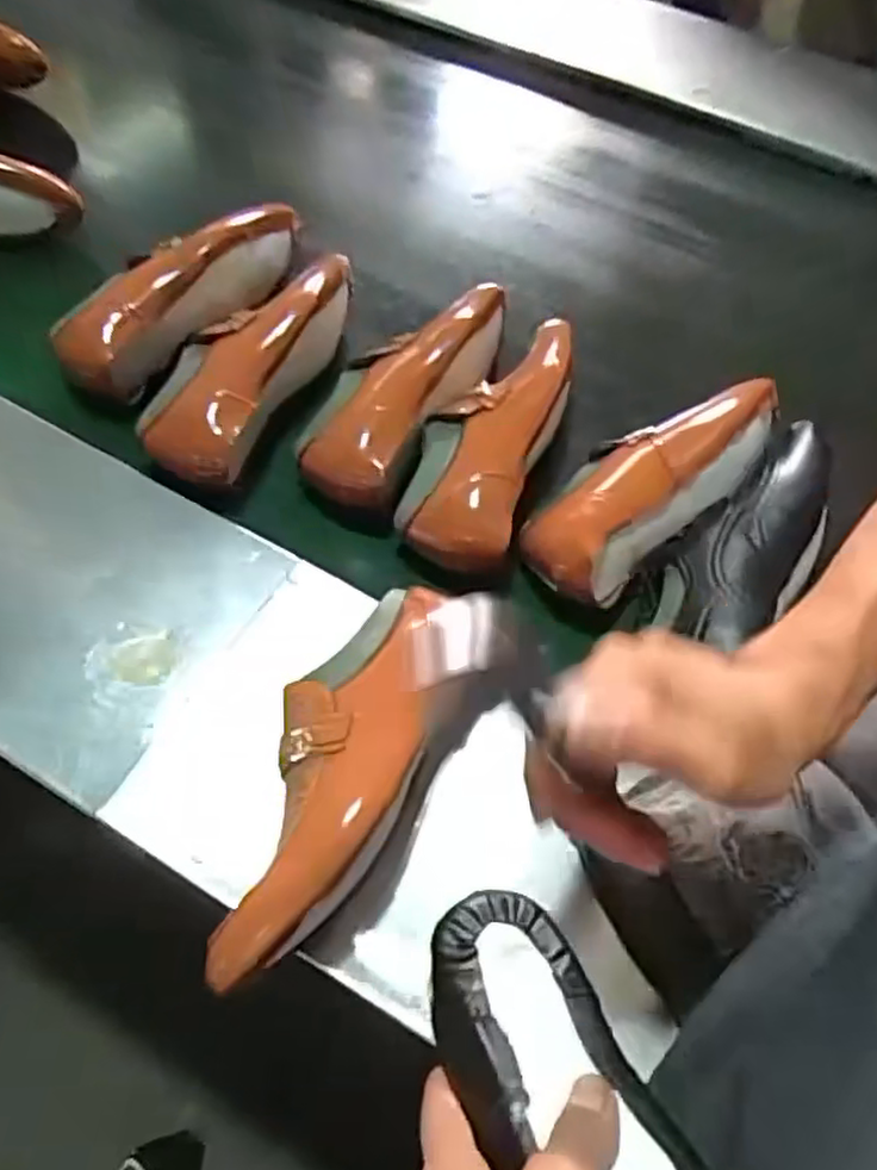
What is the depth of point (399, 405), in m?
0.65
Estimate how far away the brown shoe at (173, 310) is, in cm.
73.0
